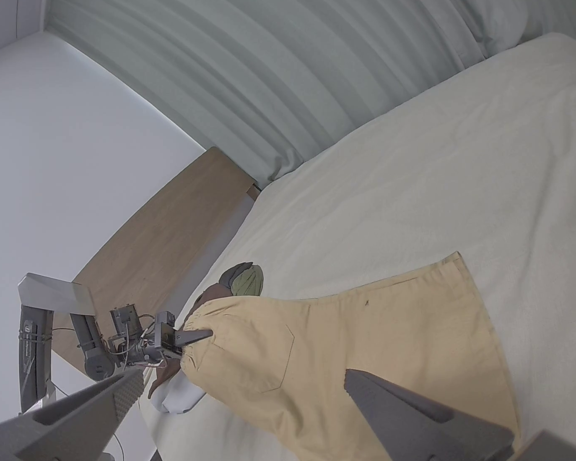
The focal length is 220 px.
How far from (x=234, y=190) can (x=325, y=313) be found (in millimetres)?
1214

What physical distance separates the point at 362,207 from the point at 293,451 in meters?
0.50

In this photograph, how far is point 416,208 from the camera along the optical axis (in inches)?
15.86

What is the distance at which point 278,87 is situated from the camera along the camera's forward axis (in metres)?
1.09

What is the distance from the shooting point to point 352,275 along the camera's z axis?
0.39 metres

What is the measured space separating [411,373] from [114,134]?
5.321 ft

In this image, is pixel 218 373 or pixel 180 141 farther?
pixel 180 141

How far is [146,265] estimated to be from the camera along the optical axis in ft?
2.89

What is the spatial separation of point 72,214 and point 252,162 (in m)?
1.10

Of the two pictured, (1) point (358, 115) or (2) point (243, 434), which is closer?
(2) point (243, 434)

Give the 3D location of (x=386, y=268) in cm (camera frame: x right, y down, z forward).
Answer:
(16.4, 5.8, 34.9)

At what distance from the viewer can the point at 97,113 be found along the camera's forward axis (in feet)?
3.21

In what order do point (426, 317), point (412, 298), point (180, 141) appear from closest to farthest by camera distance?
point (426, 317) < point (412, 298) < point (180, 141)

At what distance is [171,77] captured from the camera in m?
1.10

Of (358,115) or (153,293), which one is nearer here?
(153,293)

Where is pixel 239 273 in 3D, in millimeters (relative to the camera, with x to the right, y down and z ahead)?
(-146, 130, 640)

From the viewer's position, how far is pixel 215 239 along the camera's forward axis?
1.19 meters

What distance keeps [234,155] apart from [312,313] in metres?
1.29

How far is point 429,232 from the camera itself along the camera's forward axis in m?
0.34

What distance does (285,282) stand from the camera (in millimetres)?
524

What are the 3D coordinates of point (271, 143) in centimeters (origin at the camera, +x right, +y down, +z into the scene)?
(-9.0, -54.2, 133.8)

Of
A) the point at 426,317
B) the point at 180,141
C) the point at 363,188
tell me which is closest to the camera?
the point at 426,317

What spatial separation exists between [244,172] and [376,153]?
1011 millimetres
